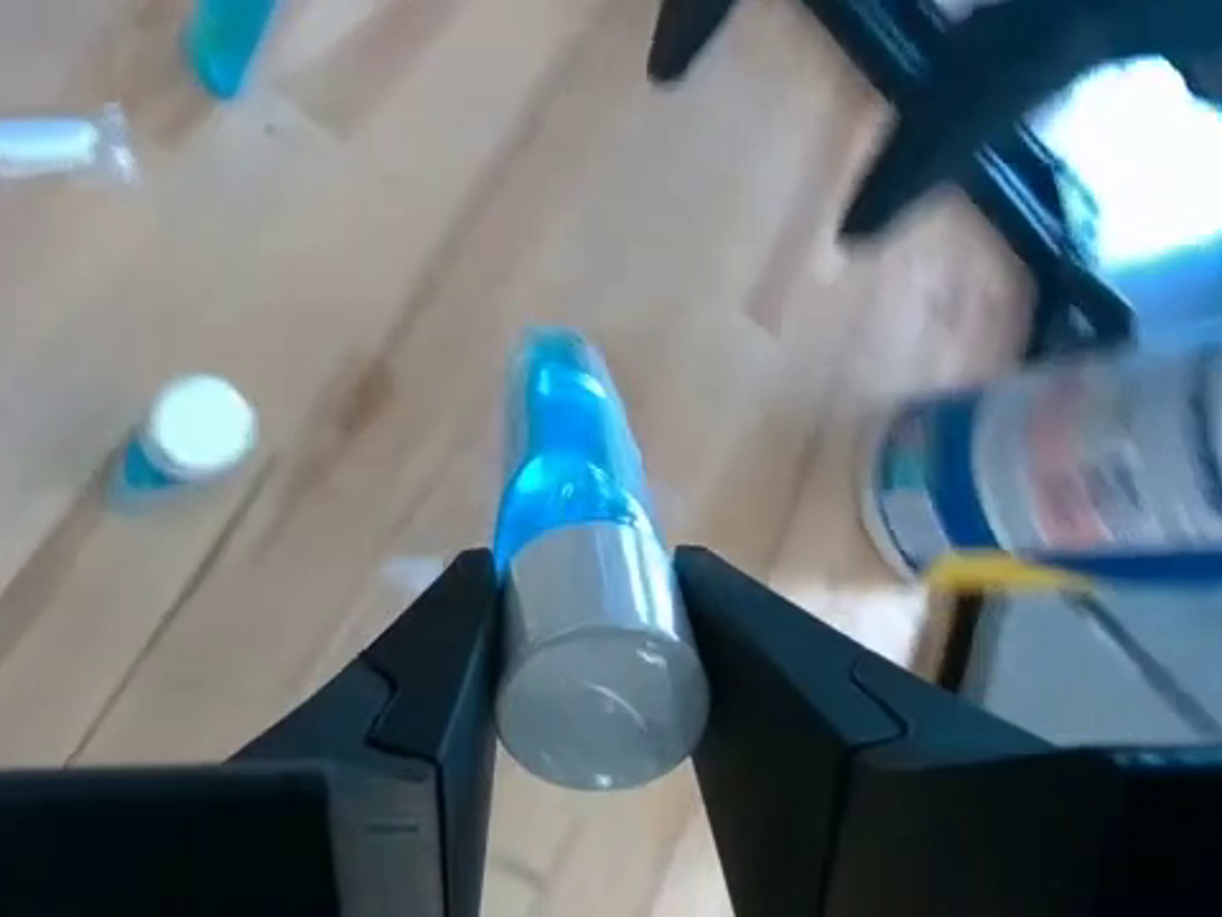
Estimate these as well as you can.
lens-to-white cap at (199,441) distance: 20 centimetres
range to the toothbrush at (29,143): 27 centimetres
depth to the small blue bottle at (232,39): 30 centimetres
